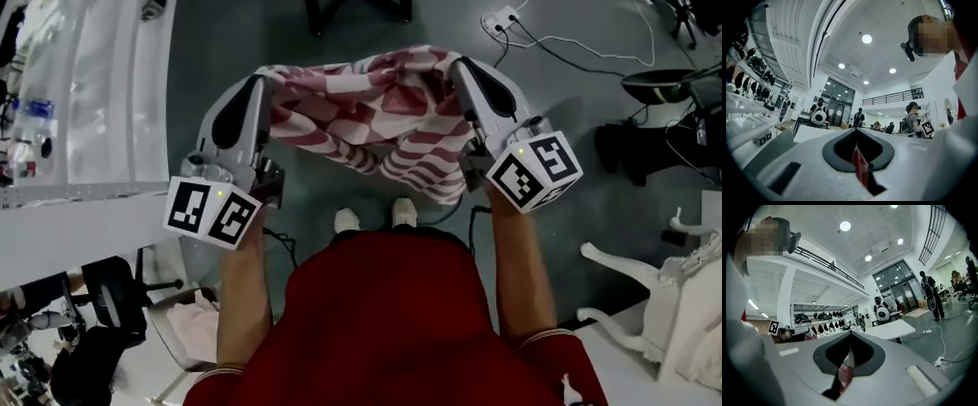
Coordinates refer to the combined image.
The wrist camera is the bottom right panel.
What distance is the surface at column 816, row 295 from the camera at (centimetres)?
Depth: 286.4 centimetres.
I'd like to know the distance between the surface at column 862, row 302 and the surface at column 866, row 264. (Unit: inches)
Roughly 157.3 inches.
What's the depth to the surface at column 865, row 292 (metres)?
The surface at column 865, row 292 sits about 4.494 metres away.
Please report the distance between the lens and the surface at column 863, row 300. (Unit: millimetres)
Roughly 5645 millimetres from the viewpoint.
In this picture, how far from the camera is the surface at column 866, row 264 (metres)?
Around 5.290 metres.
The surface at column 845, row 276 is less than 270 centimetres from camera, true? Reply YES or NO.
NO
